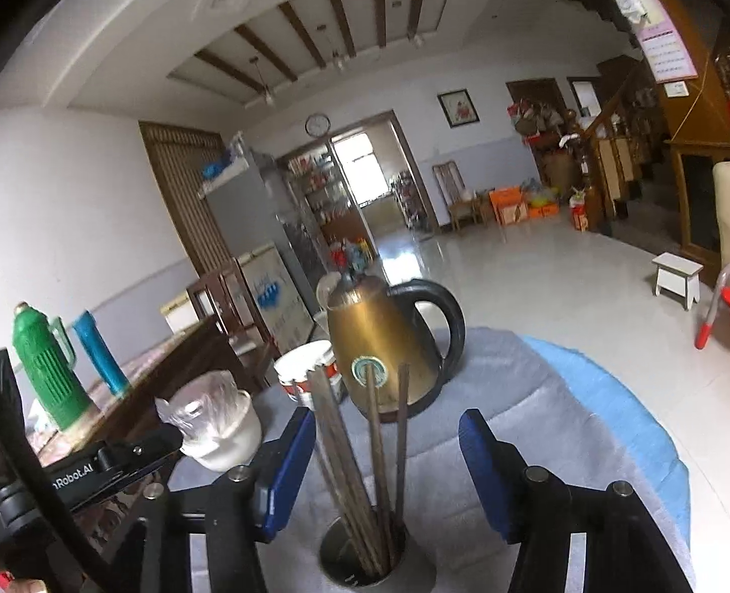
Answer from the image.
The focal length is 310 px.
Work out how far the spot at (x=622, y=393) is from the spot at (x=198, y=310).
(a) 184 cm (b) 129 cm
(a)
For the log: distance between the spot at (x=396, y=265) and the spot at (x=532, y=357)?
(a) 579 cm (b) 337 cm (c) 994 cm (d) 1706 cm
(b)
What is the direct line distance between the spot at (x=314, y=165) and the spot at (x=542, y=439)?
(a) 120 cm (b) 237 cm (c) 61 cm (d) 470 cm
(d)
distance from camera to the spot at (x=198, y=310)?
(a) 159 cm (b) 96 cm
(a)
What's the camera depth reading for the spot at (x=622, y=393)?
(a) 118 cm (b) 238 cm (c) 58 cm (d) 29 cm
(d)
